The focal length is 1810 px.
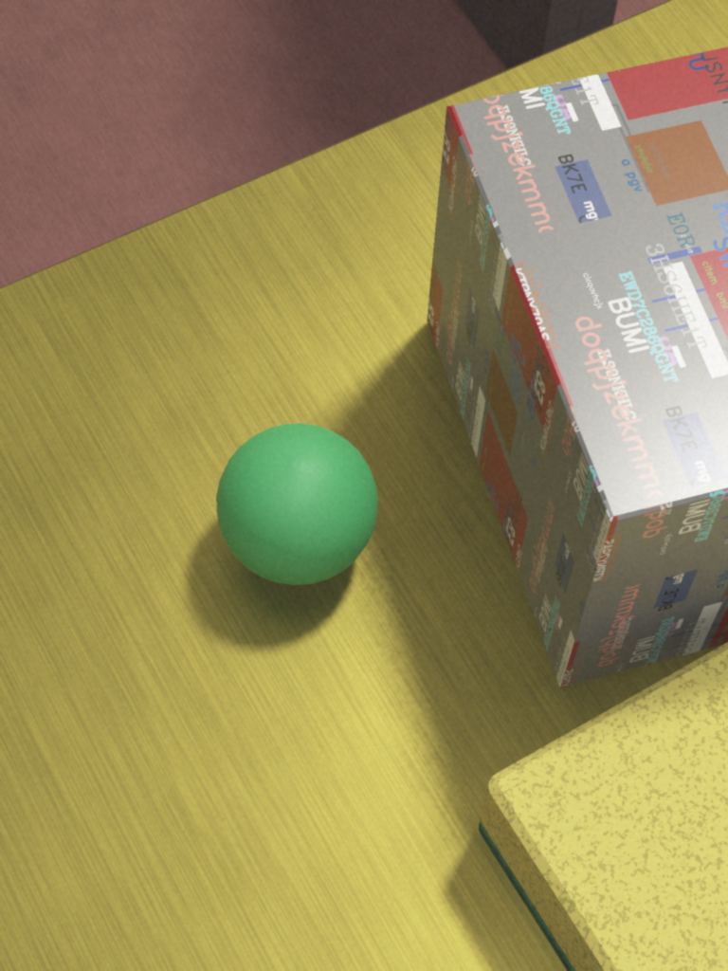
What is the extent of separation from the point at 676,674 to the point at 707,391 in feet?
0.23

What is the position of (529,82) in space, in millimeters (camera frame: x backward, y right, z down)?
(-538, 49, -119)

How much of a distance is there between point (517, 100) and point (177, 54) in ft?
4.15

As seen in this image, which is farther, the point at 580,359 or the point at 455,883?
the point at 455,883

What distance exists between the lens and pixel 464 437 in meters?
0.48

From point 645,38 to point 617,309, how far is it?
18.6cm

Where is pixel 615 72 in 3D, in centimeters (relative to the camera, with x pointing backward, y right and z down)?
(-42.3, 5.9, -9.6)

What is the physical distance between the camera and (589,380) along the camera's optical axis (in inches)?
15.07

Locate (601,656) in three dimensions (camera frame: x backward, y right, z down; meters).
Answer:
(-0.434, 0.057, 0.041)

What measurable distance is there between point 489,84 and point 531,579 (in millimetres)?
168

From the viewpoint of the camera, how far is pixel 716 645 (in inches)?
17.75

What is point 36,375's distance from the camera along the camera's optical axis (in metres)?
0.49

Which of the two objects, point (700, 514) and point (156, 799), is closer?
point (700, 514)

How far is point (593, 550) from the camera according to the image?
0.39m

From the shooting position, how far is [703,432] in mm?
377

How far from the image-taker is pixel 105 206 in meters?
1.55

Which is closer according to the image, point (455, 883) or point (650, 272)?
point (650, 272)

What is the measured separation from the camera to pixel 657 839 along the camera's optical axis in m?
0.40

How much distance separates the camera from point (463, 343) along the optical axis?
460 mm

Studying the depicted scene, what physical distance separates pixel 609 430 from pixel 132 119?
128.3cm

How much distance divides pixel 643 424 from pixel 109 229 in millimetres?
1209
